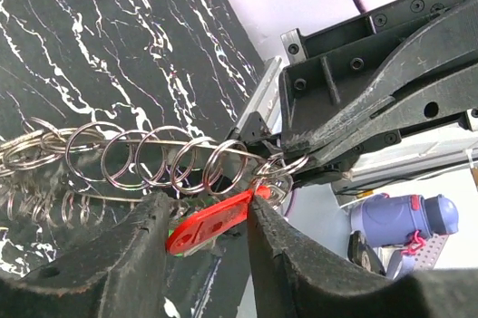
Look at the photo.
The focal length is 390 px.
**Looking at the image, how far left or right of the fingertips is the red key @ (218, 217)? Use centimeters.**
0.4 centimetres right.

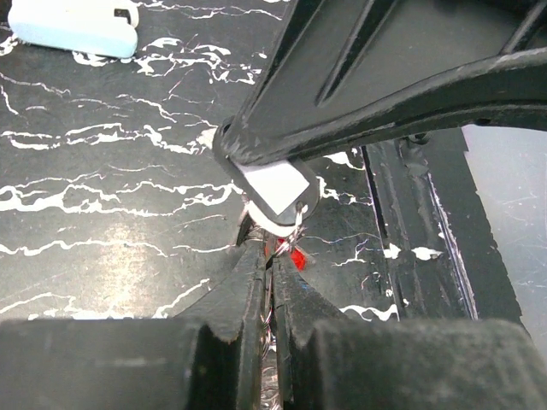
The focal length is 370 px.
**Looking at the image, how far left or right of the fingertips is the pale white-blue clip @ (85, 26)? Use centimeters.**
16.8 centimetres left.

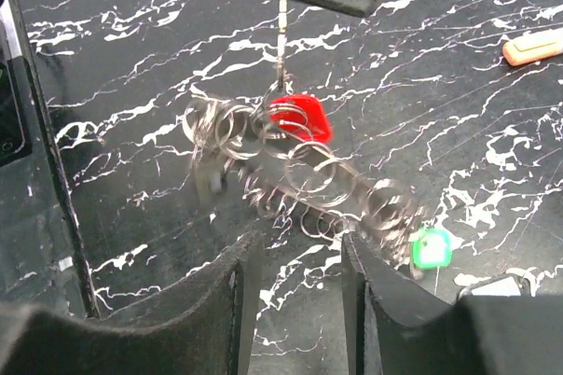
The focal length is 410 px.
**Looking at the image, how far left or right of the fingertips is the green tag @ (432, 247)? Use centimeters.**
8.7 centimetres right.

